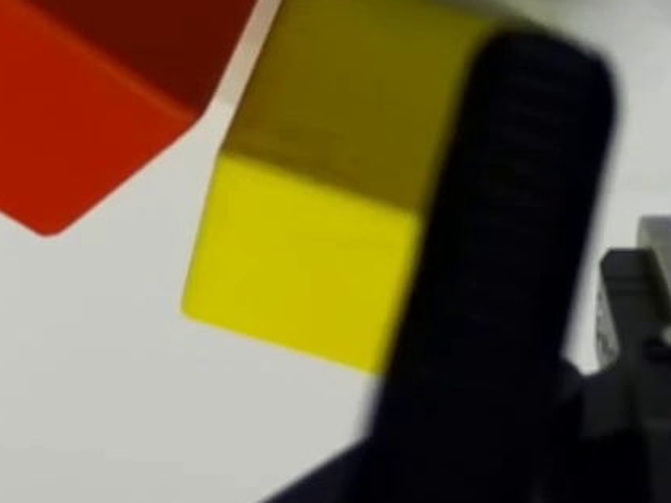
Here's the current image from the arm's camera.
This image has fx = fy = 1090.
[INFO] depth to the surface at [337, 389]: 0.324 m
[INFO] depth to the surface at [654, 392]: 0.109 m
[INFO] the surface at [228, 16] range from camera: 0.170 m
